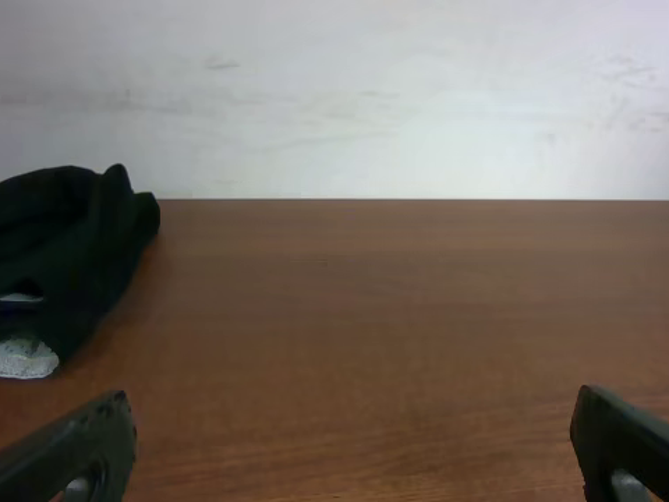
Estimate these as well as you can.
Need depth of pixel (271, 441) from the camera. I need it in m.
Estimated at 0.287 m.
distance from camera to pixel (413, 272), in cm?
47.2 cm from the camera.
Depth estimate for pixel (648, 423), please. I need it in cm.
7.2 cm.
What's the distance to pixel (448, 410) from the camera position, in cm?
The depth is 31.6 cm.
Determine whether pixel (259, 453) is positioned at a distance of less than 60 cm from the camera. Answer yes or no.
yes
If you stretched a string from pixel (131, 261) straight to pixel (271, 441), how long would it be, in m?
Just about 0.230 m.
